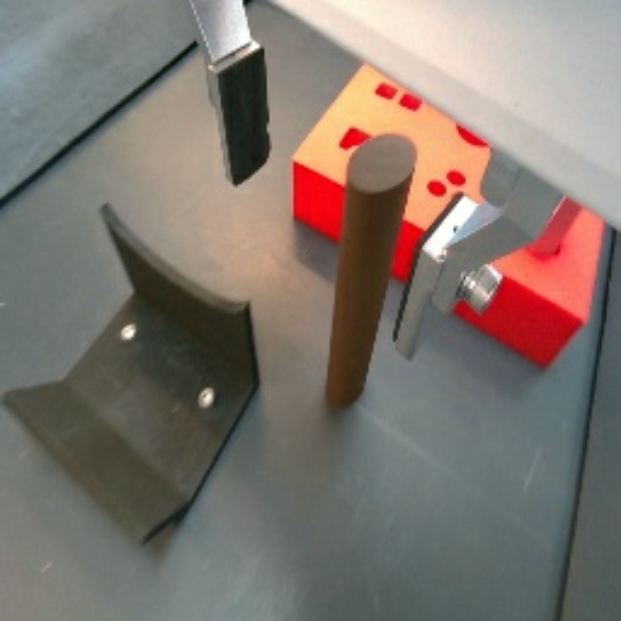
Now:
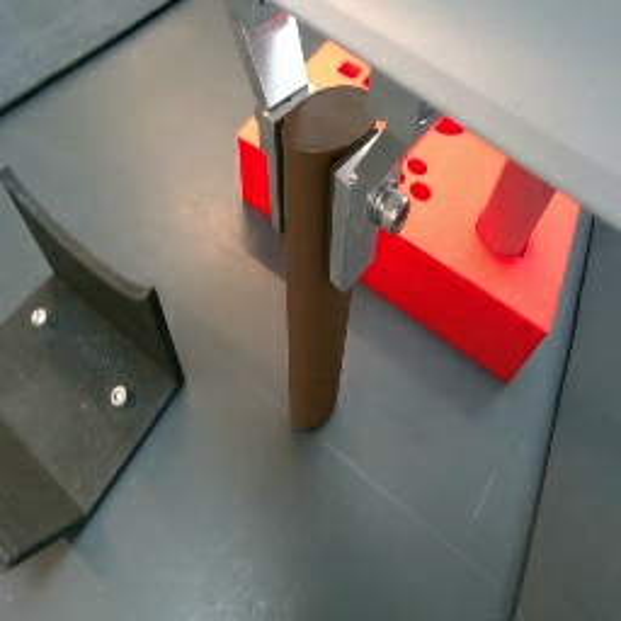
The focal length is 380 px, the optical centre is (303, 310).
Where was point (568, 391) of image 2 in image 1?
[603, 373]
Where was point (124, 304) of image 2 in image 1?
[215, 317]
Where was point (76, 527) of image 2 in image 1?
[182, 512]
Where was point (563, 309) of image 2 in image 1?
[593, 299]
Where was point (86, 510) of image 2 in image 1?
[189, 496]
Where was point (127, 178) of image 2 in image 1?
[186, 202]
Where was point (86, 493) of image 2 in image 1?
[188, 482]
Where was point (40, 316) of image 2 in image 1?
[129, 331]
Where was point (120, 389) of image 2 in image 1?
[207, 391]
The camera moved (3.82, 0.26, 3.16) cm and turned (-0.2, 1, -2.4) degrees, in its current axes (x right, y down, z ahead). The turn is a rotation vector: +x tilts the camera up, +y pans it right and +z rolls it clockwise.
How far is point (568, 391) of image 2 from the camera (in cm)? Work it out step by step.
In image 1: (603, 373)
Lens distortion: small, but non-square pixels can throw off triangulation
Estimated depth ≈ 24.2 cm
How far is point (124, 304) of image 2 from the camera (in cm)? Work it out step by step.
In image 1: (215, 317)
Lens distortion: small
With the camera's turn undone = (215, 317) rotated by (0.2, -1, 2.4) degrees = (208, 312)
Shift in x = 208 − 124 = 84 px
Pixels from centre = 208 − 303 = -95 px
Depth = (focal length × move right − pixels from centre × move ahead) ÷ shift = (380 × 3.82 − (-95) × 3.16) ÷ 84 = (1451.6 − (-300.2)) ÷ 84 = 1751.8 ÷ 84 = 20.9 cm
